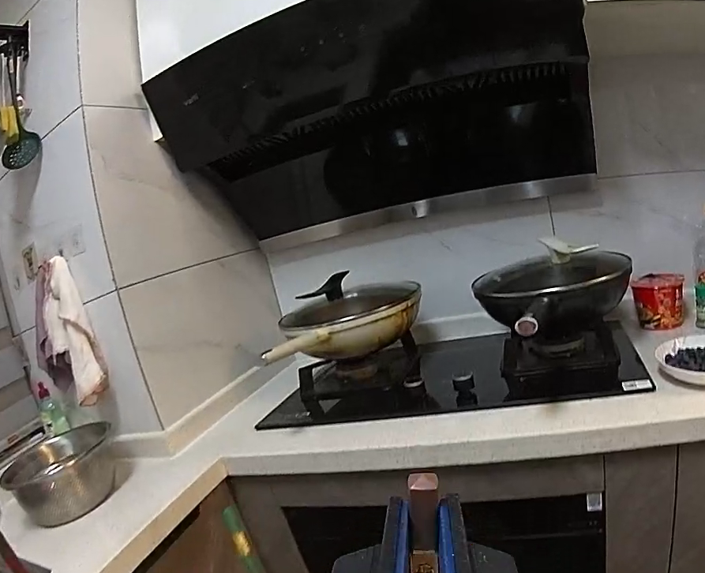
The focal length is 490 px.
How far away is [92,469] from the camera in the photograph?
0.766 metres

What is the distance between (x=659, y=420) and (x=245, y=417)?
830 millimetres

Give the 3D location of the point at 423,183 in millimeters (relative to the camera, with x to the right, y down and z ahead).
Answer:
(161, -248, 1142)

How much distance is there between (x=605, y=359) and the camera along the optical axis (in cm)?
80.3

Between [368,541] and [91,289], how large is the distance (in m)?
0.747

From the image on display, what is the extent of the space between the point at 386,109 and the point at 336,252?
455mm

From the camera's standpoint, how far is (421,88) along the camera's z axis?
90.0 centimetres

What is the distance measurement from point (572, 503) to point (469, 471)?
0.583 ft

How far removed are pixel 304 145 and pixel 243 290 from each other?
41.8cm

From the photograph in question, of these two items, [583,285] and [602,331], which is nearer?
[583,285]

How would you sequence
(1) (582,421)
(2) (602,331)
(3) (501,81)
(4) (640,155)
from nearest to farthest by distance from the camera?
(1) (582,421) < (2) (602,331) < (3) (501,81) < (4) (640,155)

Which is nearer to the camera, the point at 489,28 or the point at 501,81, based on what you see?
the point at 489,28

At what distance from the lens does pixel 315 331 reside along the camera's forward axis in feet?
3.087

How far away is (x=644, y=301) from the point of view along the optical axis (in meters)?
0.943

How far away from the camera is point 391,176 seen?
114.2 cm

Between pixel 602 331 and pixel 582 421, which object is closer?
pixel 582 421

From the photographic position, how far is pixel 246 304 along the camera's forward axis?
1.296 meters

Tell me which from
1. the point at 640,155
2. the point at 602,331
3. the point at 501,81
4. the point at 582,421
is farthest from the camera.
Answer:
the point at 640,155

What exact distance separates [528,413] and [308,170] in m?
0.762

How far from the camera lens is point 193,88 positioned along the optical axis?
0.960 m

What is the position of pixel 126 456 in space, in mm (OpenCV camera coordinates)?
(-521, 350, 973)

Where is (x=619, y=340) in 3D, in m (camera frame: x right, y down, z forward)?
(0.547, 0.094, 0.900)

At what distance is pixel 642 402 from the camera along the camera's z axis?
0.635 metres
